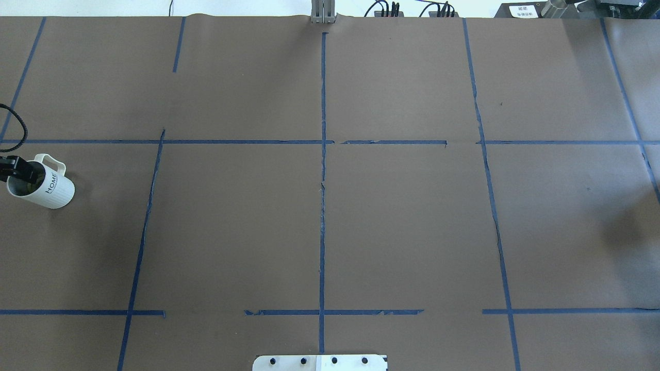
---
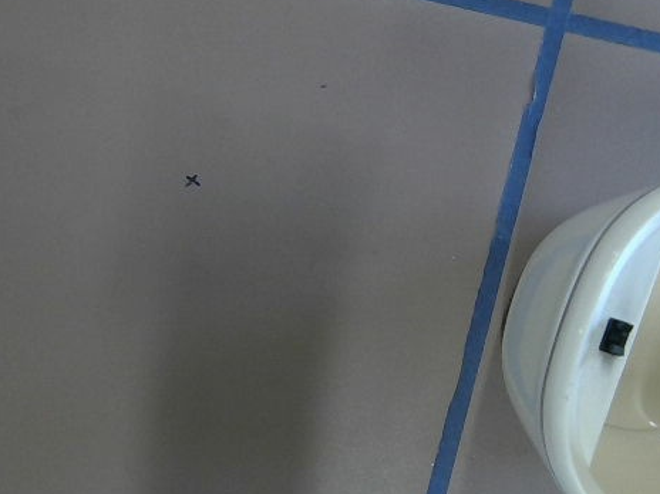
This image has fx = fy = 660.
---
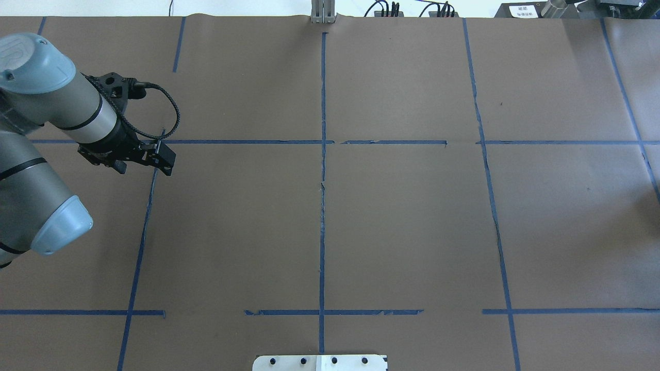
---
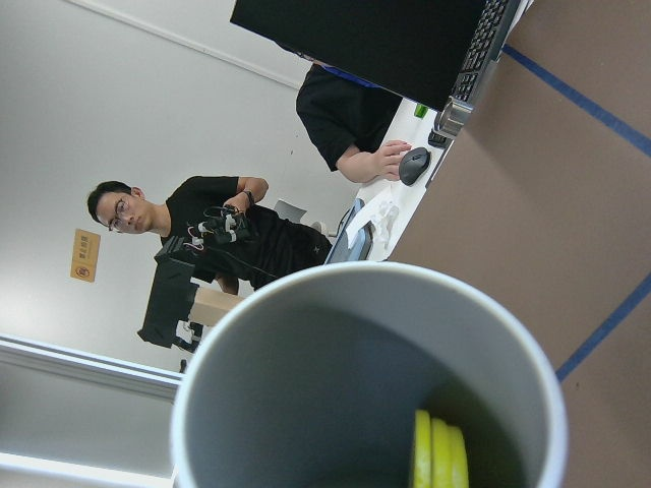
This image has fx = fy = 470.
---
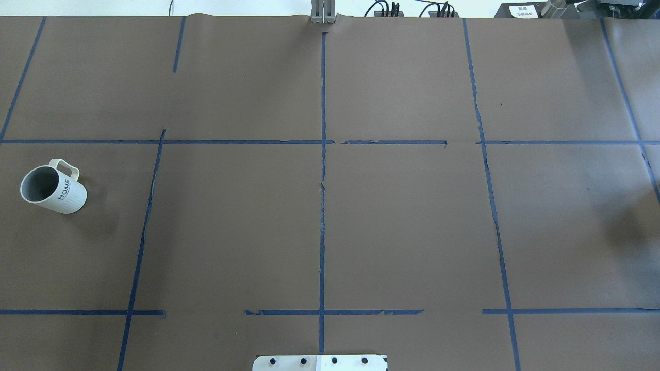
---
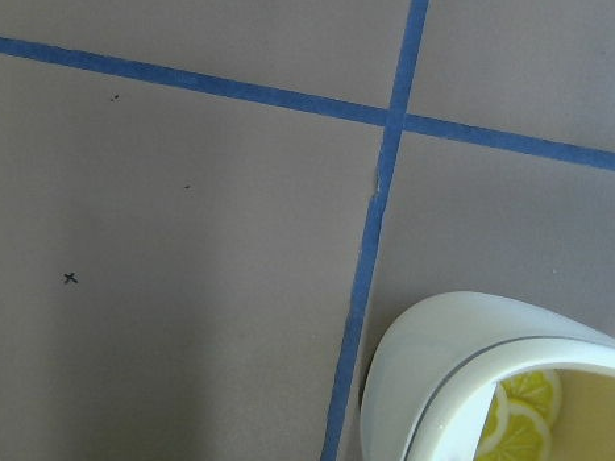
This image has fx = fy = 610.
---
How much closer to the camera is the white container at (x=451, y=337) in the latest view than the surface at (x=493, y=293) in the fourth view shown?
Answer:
22.1 cm
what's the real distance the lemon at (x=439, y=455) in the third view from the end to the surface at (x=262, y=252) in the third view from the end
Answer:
approx. 176.9 cm
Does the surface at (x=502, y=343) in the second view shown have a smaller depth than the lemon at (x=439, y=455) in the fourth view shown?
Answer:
no
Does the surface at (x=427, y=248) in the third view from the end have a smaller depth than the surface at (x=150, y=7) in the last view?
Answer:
no
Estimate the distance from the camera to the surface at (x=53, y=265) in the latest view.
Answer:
approx. 34.9 cm
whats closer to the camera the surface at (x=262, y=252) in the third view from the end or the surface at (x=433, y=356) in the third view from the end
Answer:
the surface at (x=433, y=356) in the third view from the end
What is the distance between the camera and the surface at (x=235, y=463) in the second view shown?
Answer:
approx. 36.0 cm
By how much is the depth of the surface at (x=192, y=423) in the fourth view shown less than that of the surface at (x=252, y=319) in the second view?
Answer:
25.2 cm
